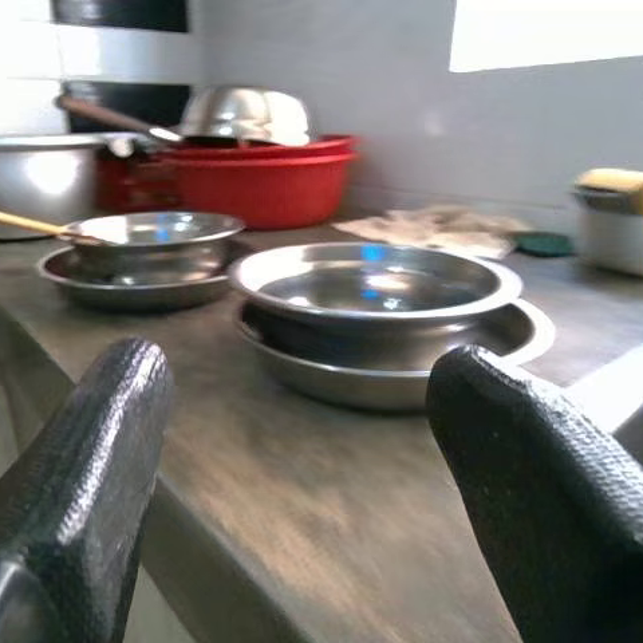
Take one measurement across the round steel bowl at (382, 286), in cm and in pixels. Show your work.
Physical size ≈ 14.9 cm
Endpoints: (235, 286), (521, 286)
Size in pixels = 521 − 235 = 286 px
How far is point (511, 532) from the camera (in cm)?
7.4
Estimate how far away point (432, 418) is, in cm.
10.0
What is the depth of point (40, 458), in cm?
6.3
